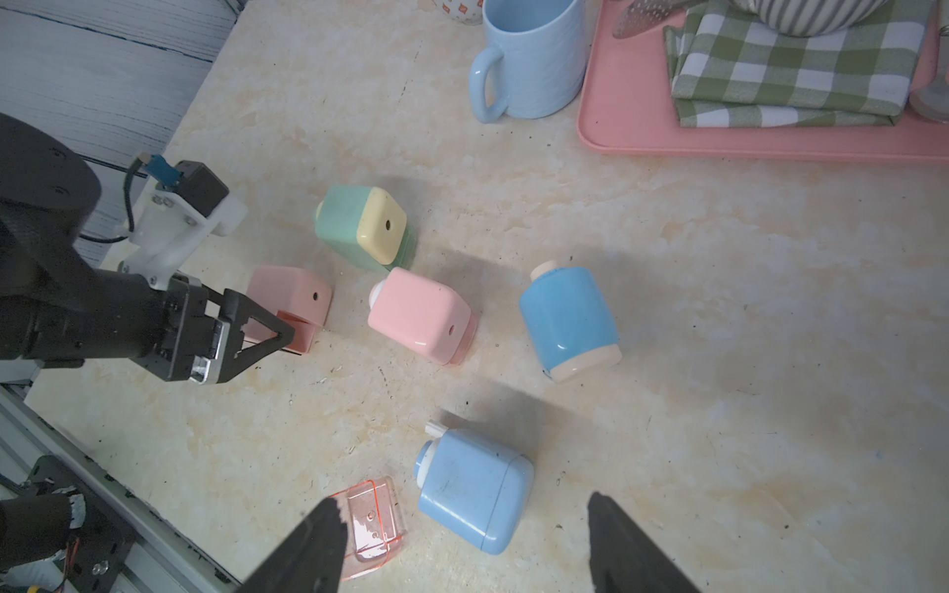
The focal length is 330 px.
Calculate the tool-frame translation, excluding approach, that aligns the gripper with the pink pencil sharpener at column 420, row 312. 3.8 centimeters left and 2.4 centimeters down
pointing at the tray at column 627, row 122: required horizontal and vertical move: 15.5 centimeters right and 10.1 centimeters up
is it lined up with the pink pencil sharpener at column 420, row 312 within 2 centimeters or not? nope
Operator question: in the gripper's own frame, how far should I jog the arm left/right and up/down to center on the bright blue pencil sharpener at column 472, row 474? 0.2 centimeters right and 9.4 centimeters down
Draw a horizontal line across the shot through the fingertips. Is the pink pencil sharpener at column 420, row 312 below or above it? above
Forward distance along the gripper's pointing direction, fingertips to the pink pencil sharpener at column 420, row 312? 16.6 centimeters
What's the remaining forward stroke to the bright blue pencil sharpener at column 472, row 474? 8.7 centimeters
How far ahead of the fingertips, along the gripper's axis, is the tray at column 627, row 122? 31.1 centimeters
